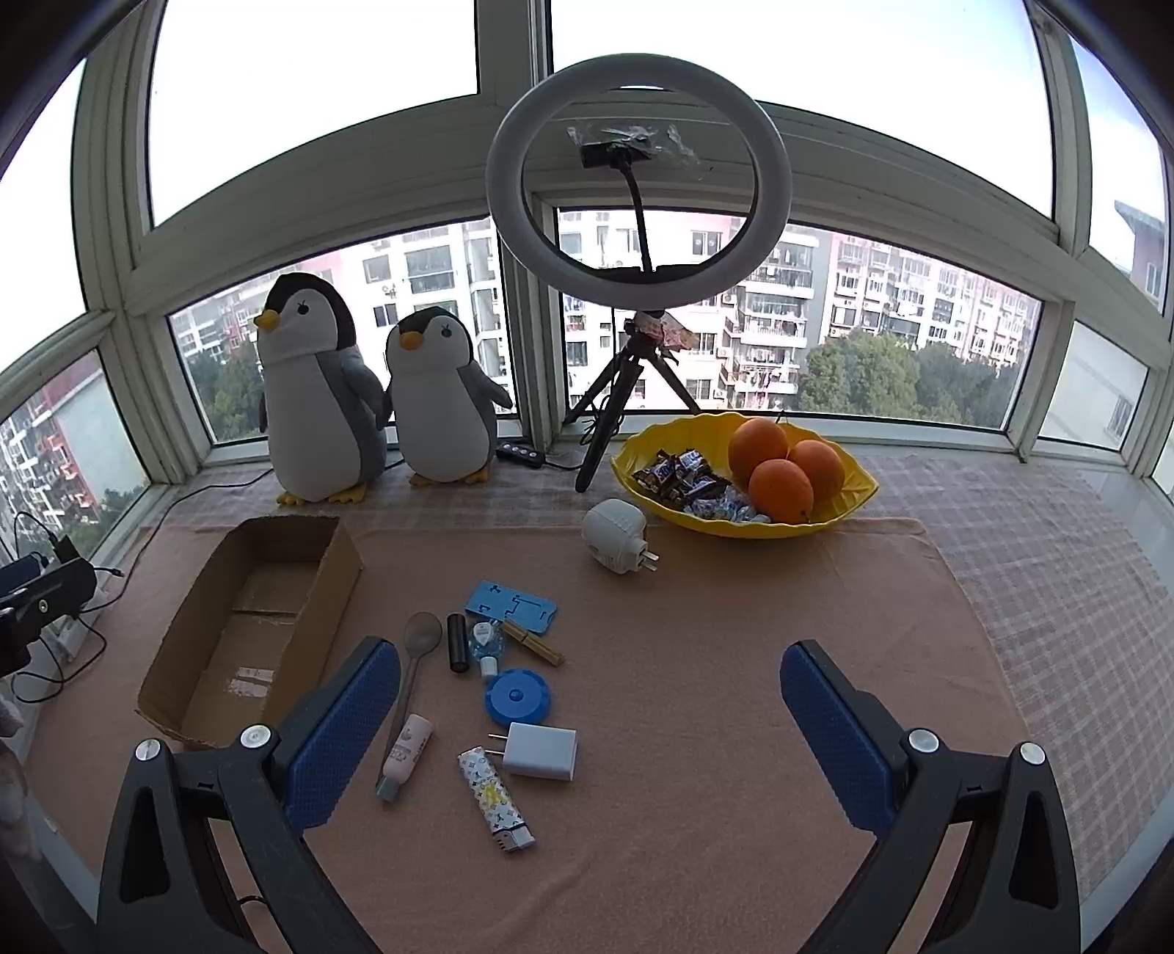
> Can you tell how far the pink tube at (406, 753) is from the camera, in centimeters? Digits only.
27.3
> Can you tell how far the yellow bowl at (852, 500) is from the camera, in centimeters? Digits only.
45.7
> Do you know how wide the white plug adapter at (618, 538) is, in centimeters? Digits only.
5.5
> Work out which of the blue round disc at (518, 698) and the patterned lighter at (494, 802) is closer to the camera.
patterned lighter
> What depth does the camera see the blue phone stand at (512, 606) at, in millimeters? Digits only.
393
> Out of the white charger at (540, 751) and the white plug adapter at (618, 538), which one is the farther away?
white plug adapter
